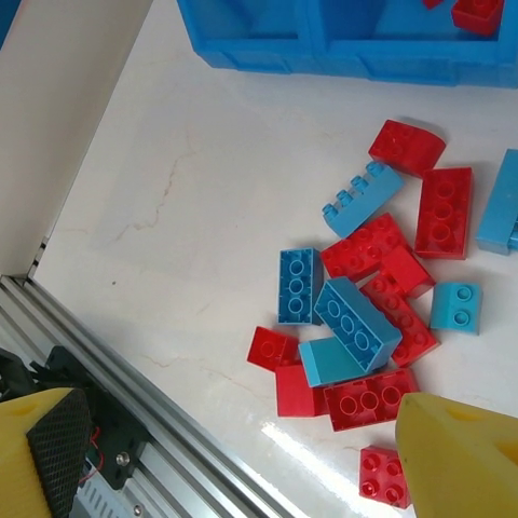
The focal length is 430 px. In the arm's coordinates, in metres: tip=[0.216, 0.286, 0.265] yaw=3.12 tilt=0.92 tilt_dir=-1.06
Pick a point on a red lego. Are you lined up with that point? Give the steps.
Red lego: pixel (447, 188)
Spot straight below the gripper: (440, 395)
Error right in the image ≈ 0.025 m
Error up in the image ≈ 0.144 m
Image right, in the arm's axes = (cos(yaw), sin(yaw)) = (cos(3.12), sin(3.12)) = (-1.000, 0.022)
Image up, in the arm's axes = (-sin(yaw), cos(yaw)) = (-0.022, -1.000)
Move = error right × image right + error up × image up = 0.025 × (-1.000, 0.022) + 0.144 × (-0.022, -1.000) = (-0.028, -0.143) m
New position = tip + move = (0.216, 0.286) + (-0.028, -0.143) = (0.188, 0.143) m
Length of the move = √((-0.028)² + (-0.143)²) = 0.146 m
Lined up (within 0.02 m)? 0.146 ≥ 0.02, so no
